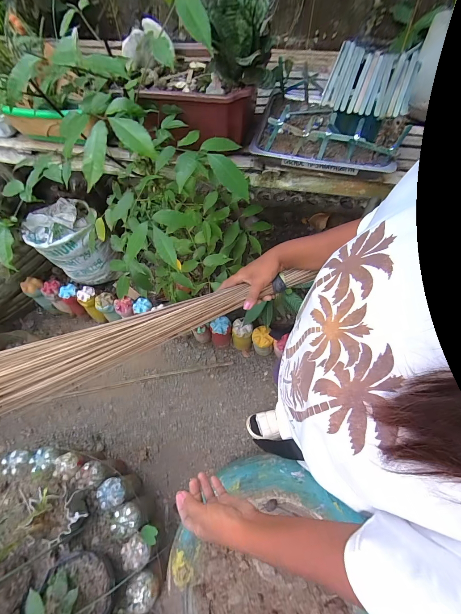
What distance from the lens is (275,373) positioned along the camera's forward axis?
1.201 metres

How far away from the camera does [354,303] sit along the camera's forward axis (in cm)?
25.5

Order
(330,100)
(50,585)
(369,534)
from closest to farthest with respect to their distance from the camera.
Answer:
(369,534)
(330,100)
(50,585)

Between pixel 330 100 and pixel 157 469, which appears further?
pixel 157 469

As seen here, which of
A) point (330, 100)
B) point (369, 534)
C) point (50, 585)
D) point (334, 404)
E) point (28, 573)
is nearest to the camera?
point (334, 404)

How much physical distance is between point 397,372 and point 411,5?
1577mm

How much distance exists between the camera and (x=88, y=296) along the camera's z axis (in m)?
1.223

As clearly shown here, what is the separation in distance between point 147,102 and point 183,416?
108.1cm

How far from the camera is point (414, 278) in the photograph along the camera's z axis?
211mm

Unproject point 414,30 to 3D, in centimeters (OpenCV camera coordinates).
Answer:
(69.3, -104.1, 102.4)

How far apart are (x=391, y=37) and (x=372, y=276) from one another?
146.2 centimetres

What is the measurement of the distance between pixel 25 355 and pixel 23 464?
479mm

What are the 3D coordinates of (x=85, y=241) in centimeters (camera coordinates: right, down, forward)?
(-58.9, -26.5, 110.3)

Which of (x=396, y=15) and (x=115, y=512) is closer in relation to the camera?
(x=115, y=512)

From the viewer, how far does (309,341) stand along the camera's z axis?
12.11 inches

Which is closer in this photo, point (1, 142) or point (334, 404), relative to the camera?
point (334, 404)

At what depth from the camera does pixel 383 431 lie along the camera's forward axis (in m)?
0.196

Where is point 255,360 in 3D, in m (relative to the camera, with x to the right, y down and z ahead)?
(0.115, 0.243, 1.241)

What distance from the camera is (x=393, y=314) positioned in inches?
8.57

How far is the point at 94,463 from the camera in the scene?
0.945m

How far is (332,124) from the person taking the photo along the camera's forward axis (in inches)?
21.64

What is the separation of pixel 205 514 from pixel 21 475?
3.027 ft

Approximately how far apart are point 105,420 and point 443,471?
1293mm
